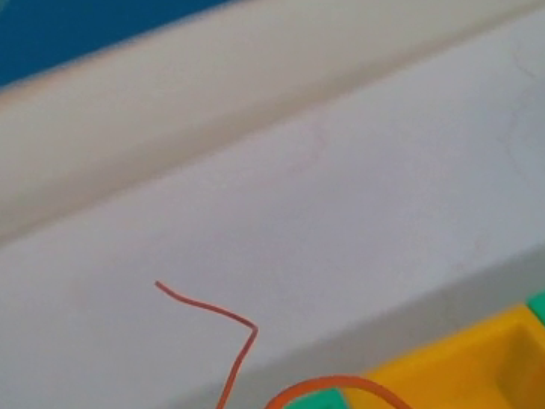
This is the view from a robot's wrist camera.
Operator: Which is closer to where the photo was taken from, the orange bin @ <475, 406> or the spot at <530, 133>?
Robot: The orange bin @ <475, 406>
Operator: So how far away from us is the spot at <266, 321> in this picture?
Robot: 44.2 cm
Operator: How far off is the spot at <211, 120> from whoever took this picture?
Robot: 57.3 cm
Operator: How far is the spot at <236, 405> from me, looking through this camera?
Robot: 40.0 cm
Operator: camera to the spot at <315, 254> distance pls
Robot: 48.0 cm
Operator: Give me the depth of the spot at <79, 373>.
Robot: 42.7 cm
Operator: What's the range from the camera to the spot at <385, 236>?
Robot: 48.5 cm
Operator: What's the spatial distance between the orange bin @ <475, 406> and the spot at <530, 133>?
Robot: 27.4 cm
